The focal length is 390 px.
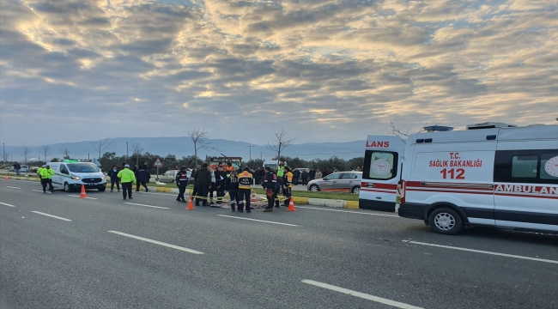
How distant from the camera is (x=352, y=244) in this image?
7.95 meters

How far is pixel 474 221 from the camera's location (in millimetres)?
8773

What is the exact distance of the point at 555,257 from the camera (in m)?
7.02

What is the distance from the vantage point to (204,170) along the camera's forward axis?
50.4ft

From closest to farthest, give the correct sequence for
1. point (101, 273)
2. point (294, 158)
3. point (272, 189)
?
point (101, 273) → point (272, 189) → point (294, 158)

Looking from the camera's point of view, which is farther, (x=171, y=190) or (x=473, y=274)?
(x=171, y=190)

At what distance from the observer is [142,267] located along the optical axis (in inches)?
243

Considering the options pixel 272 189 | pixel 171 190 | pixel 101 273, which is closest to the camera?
pixel 101 273

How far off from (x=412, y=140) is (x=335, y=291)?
579 centimetres

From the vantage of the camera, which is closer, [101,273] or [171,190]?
[101,273]

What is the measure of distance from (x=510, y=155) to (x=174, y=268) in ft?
23.6

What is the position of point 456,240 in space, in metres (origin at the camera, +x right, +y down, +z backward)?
(3.82, 1.86, -8.40)

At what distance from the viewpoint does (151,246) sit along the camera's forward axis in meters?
7.66

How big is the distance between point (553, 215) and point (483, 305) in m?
4.42

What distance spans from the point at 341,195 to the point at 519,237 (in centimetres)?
981

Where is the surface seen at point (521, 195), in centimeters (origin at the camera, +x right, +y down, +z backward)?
(508, 85, -817)

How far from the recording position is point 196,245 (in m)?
7.75

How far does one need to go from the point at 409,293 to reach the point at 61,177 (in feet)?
74.7

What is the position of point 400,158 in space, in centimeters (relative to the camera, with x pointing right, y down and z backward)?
(314, 10, -1008)

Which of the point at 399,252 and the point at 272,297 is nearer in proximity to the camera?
the point at 272,297

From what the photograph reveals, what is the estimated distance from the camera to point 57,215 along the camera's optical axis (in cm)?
1227

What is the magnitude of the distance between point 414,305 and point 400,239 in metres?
4.02

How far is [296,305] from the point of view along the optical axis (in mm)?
4566
